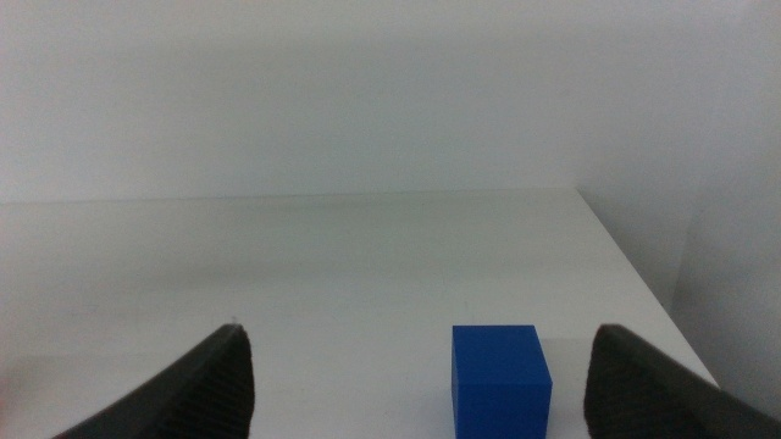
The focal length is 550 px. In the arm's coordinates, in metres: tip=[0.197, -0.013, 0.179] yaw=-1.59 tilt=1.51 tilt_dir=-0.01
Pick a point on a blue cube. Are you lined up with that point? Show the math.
Blue cube: at (503, 384)
Spot straight below the gripper: below the picture
Gap right in the picture ≈ 0.049 m
Gap up in the picture ≈ 0.140 m
Picture right, in the arm's axes = (cos(yaw), sin(yaw)) = (cos(-1.59), sin(-1.59)) = (-0.019, -1.000)
Picture up, in the arm's axes = (-sin(yaw), cos(yaw)) = (1.000, -0.019)
Move = gap right × picture right + gap up × picture up = 0.049 × (-0.019, -1.000) + 0.140 × (1.000, -0.019) = (0.139, -0.052) m
New position = tip + move = (0.197, -0.013) + (0.139, -0.052) = (0.336, -0.065) m
Distance to move = √(0.139² + (-0.052)²) = 0.148 m
Lined up (within 0.02 m)? 0.148 ≥ 0.02, so no
